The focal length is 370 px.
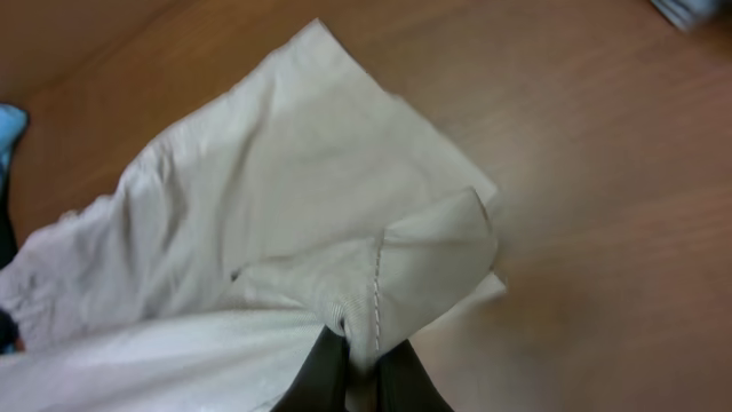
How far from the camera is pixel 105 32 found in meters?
0.43

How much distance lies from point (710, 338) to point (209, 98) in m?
0.47

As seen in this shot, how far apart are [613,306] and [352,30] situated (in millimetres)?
317

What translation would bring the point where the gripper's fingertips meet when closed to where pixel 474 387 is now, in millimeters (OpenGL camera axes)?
(87, -108, -193)

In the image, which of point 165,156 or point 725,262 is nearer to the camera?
point 725,262

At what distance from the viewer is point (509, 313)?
0.935 feet

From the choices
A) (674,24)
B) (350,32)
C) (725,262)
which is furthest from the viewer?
(350,32)

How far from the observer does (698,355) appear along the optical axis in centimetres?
24.6

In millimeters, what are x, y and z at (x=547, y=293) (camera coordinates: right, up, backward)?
(139, -67, -278)

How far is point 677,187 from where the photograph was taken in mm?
259

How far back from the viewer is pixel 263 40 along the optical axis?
38.3cm

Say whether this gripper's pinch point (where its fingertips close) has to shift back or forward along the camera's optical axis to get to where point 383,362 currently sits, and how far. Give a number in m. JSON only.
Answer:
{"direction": "back", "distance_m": 0.026}

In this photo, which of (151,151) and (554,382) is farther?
(151,151)

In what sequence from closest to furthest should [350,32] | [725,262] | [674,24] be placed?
[725,262] < [674,24] < [350,32]

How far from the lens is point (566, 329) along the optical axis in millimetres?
272

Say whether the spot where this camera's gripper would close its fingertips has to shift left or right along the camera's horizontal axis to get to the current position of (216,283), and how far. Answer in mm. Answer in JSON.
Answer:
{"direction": "left", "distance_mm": 145}

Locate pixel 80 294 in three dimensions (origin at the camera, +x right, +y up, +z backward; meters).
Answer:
(-0.327, -0.104, -0.426)

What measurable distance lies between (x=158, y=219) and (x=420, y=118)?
299 millimetres

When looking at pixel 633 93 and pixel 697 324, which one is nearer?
pixel 697 324

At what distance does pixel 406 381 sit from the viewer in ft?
0.20

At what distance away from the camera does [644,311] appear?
258mm

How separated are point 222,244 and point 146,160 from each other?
0.14 m

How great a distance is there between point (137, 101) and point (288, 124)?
20.7 cm

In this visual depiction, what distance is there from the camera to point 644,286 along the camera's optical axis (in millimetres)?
259

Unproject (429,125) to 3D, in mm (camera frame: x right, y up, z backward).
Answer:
(57, 68, -319)

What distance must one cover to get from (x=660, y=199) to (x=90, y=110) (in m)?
0.59

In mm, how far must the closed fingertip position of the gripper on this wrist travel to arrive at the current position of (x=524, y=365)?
237
